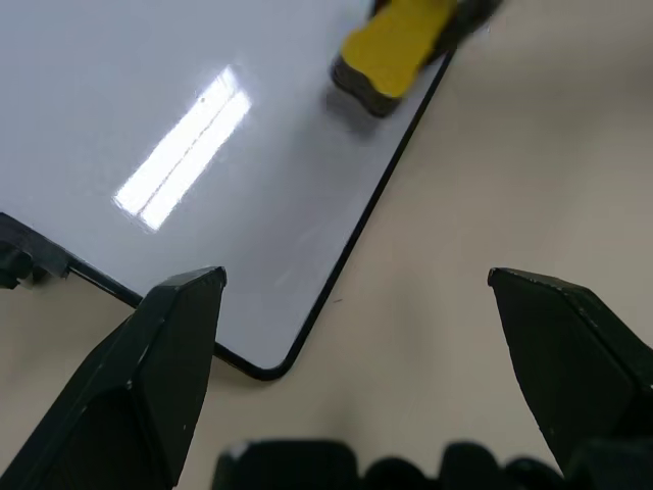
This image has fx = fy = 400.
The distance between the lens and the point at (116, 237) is 154mm.
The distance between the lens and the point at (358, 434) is 167mm.
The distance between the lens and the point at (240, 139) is 183mm.
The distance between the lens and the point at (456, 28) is 163mm.
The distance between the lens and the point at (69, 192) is 150mm.
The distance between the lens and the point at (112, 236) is 154mm.
